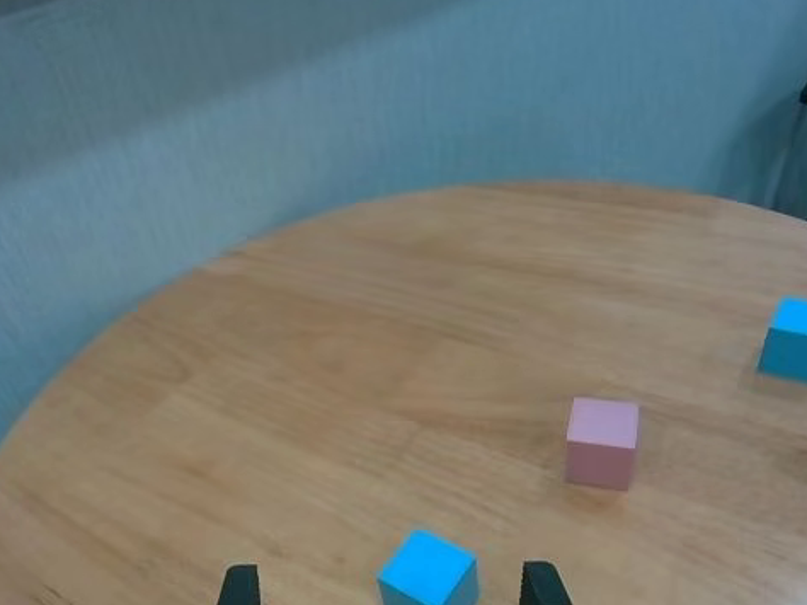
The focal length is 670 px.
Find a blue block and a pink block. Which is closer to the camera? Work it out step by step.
Blue block: pixel (429, 590), depth ≈ 26.4 cm
Pink block: pixel (603, 426), depth ≈ 31.2 cm
Depths: 26.4 < 31.2
Answer: blue block
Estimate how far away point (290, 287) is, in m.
0.510
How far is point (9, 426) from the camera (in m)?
0.519
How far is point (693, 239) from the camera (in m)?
0.463
